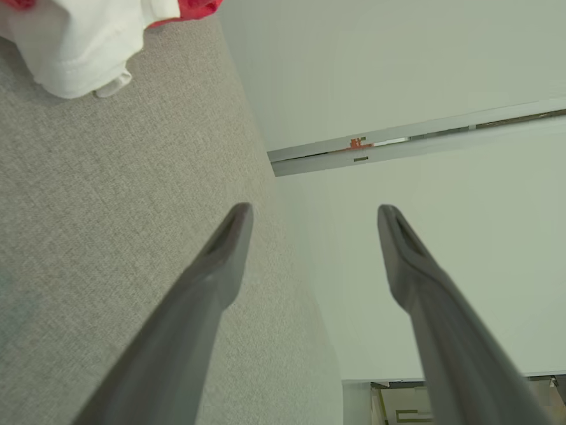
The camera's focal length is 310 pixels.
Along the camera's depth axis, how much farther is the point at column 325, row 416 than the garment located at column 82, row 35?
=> The point at column 325, row 416 sits deeper in the scene than the garment located at column 82, row 35, by 0.439 m.
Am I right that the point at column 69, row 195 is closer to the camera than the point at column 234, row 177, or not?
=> yes
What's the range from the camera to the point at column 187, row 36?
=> Relative to the camera, the point at column 187, row 36 sits at a depth of 0.266 m.
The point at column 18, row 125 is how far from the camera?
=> From the lens, the point at column 18, row 125 is about 0.137 m away.
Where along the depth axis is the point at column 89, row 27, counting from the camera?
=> The camera is separated from the point at column 89, row 27 by 0.121 m.
